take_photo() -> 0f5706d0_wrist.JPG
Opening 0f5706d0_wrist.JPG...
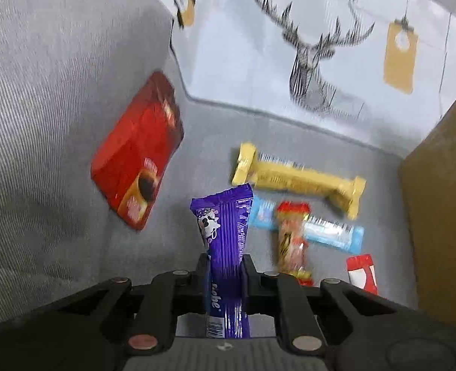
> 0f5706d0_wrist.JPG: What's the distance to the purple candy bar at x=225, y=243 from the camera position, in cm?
14.4 centimeters
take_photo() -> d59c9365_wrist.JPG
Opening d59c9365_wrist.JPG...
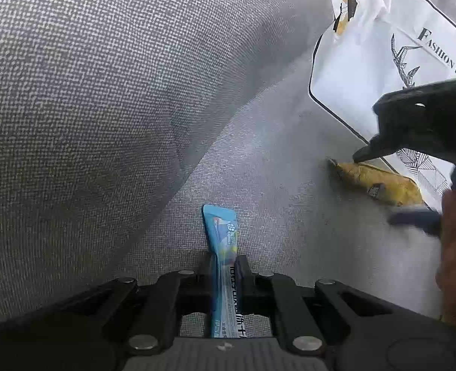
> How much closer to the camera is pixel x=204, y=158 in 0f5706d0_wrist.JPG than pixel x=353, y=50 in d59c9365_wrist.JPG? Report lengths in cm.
8.9 centimeters
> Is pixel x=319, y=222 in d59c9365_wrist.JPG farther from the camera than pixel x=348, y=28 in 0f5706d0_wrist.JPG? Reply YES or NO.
NO
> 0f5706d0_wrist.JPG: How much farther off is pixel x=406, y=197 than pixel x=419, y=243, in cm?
4.3 centimeters
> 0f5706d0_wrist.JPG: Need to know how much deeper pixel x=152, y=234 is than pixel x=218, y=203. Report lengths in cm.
5.5 centimeters
